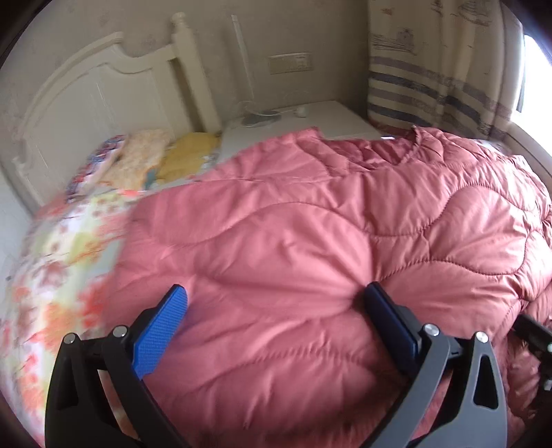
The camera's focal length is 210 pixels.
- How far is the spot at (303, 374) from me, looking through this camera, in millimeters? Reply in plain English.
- The spot at (303, 374) appears at a camera distance of 76 mm.
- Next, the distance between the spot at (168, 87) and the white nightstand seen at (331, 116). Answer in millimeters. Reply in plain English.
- In the real scene, the spot at (168, 87) and the white nightstand seen at (331, 116) are separated by 697 mm, point to point.
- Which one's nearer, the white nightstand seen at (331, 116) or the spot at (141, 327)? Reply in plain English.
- The nearer to the camera, of the white nightstand seen at (331, 116) and the spot at (141, 327), is the spot at (141, 327).
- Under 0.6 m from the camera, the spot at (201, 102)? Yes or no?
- no
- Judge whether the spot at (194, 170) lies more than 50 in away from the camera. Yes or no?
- no
